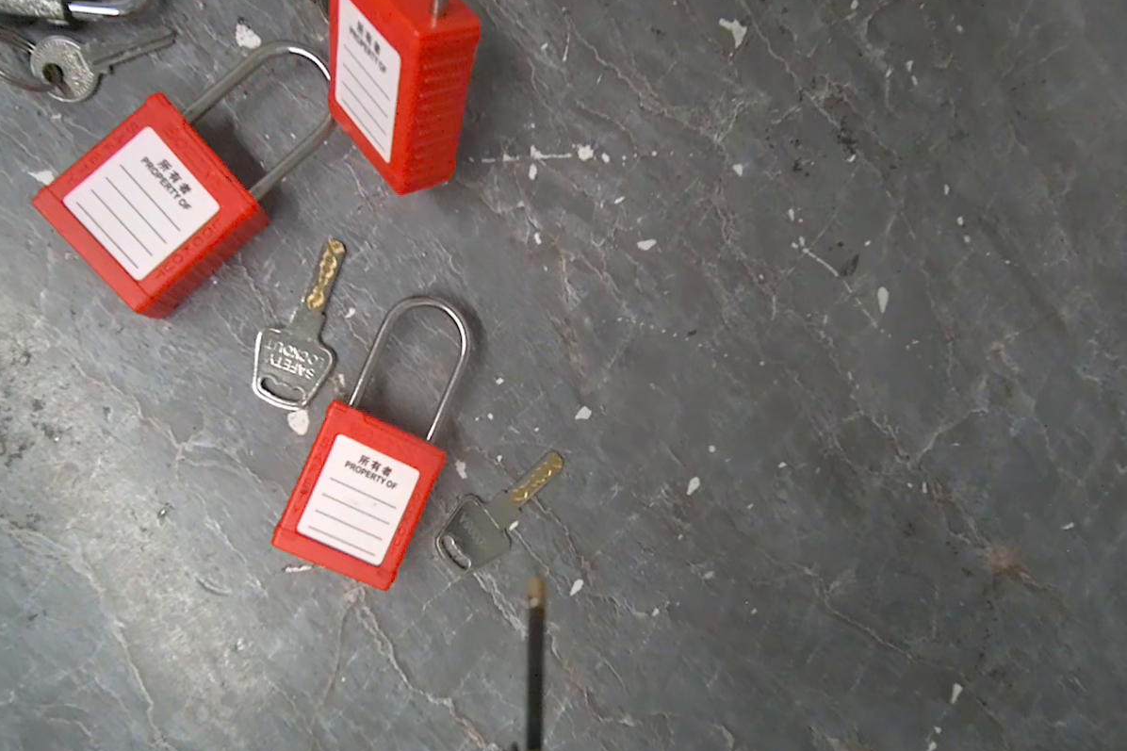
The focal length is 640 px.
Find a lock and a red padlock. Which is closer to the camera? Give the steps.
Lock: at (371, 473), depth ≈ 19.4 cm
Red padlock: at (402, 25), depth ≈ 14.9 cm
Comparison: 14.9 < 19.4
Closer to the camera: red padlock
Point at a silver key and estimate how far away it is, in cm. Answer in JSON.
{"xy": [296, 359], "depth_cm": 20.5}
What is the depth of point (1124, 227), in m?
0.279
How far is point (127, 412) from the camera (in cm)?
19.7
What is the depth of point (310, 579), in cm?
21.2
